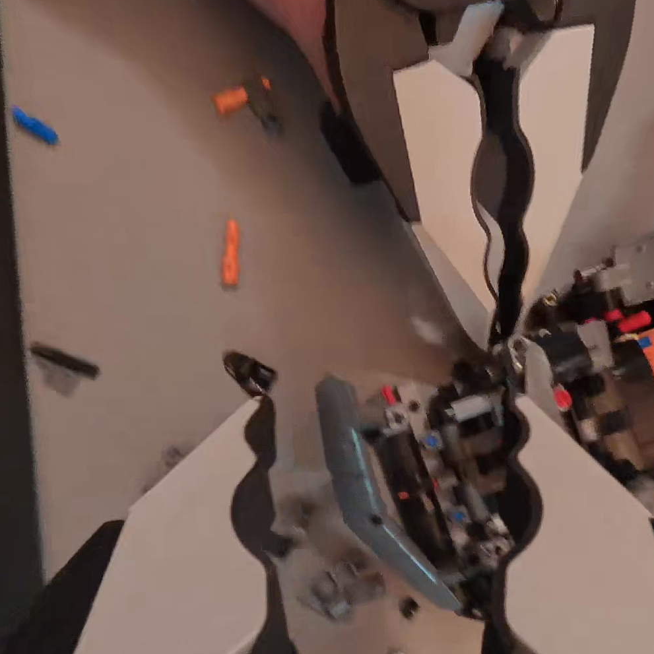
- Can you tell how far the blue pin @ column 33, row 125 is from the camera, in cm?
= 24
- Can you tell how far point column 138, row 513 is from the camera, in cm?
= 9
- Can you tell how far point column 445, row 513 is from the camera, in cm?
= 19
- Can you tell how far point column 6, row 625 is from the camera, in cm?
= 18
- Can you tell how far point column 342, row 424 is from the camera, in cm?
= 16
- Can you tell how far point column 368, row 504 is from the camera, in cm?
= 17
